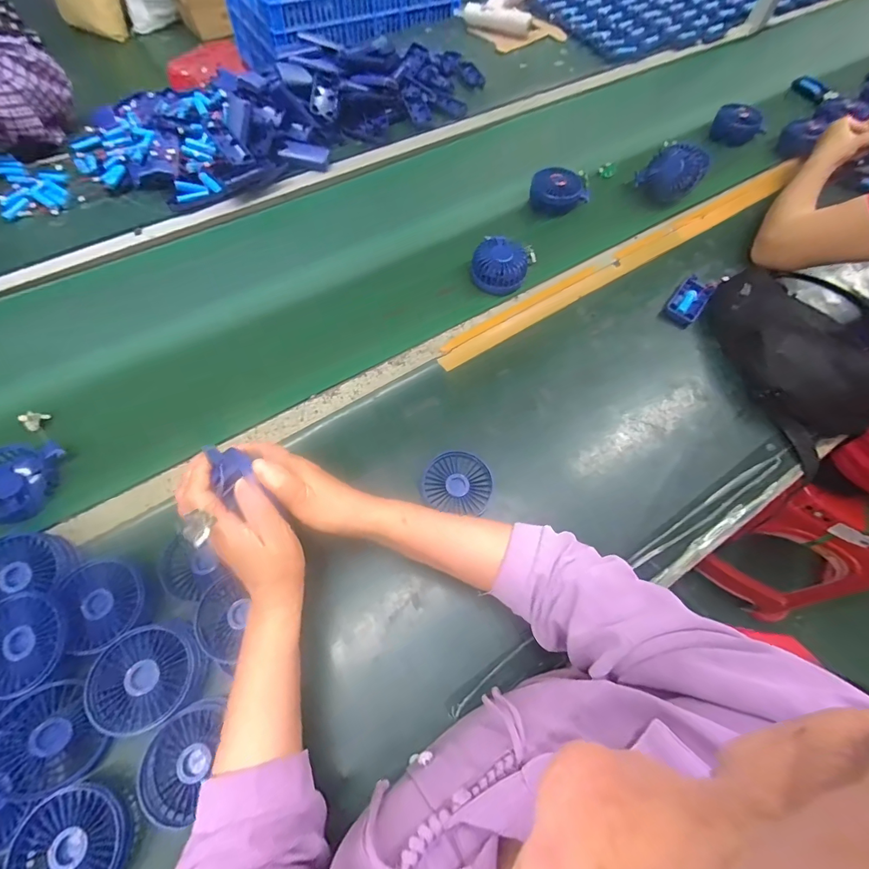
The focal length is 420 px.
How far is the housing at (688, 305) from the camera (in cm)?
65.1
